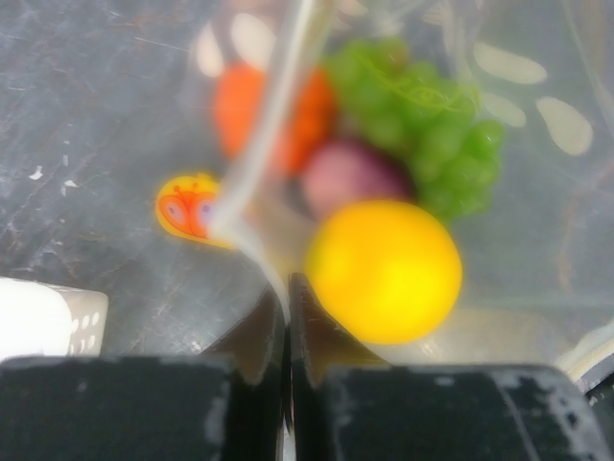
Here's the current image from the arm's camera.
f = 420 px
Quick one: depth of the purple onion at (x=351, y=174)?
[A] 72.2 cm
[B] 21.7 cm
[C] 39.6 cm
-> B
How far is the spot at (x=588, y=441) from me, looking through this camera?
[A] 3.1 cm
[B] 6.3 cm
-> A
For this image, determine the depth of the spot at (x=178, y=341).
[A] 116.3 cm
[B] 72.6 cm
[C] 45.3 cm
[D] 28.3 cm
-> D
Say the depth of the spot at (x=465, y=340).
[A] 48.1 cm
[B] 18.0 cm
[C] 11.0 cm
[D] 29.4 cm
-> D
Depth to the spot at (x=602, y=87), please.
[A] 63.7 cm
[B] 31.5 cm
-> B
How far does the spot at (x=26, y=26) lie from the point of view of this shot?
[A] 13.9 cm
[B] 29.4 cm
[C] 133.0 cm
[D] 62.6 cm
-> B
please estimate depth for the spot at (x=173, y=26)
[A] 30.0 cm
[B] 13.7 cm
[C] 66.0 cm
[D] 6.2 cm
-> A
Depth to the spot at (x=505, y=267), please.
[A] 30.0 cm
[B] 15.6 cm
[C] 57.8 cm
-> A
